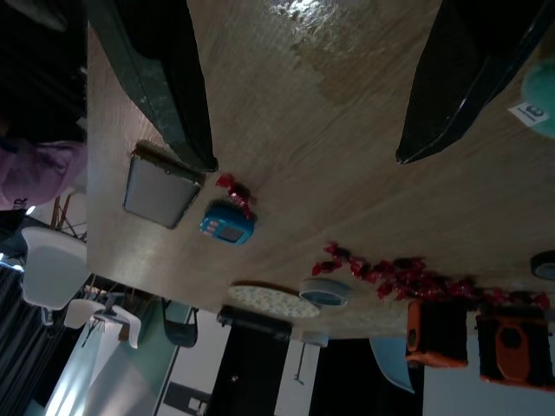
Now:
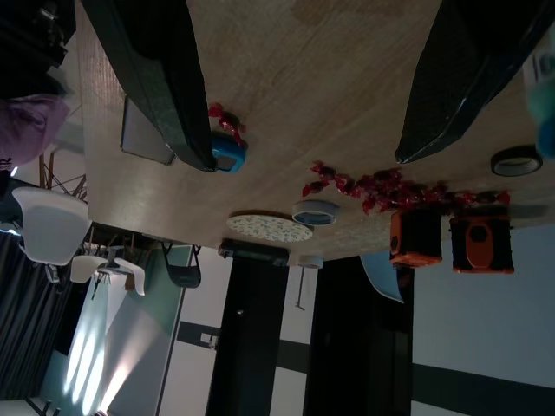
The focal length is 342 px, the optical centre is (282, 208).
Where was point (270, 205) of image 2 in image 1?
[277, 279]
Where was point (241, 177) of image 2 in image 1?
[248, 248]
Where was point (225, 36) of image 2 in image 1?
[242, 108]
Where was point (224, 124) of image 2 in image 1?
[233, 195]
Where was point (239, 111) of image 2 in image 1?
[251, 183]
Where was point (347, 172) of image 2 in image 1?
[363, 255]
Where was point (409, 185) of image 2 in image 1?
[433, 276]
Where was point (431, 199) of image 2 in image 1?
[456, 293]
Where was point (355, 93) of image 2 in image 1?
[382, 177]
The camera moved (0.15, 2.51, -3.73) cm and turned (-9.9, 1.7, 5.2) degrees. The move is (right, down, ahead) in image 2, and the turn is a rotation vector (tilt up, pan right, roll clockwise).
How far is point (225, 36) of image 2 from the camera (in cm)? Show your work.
Match in image 1: (242, 108)
Lens distortion: small
Corrected for the turn = (242, 108) rotated by (9.9, -1.7, -5.2) degrees = (216, 44)
Disparity in x = 216 - 225 = -9 px, too small to triangulate
Depth ≈ 25.5 cm
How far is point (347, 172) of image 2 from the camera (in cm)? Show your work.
Match in image 1: (363, 255)
Lens distortion: small
Corrected for the turn = (363, 255) rotated by (9.9, -1.7, -5.2) degrees = (353, 189)
Disparity in y = 189 - 172 = 17 px
Pixels from centre = 189 - 208 = -19 px
Depth = (focal length * move down - pixels from centre * move ahead) / disparity = (342 * 2.51 - (-19) * (-3.73)) / 17 = (858.42 - 70.87) / 17 = 787.55 / 17 = 46.3 cm
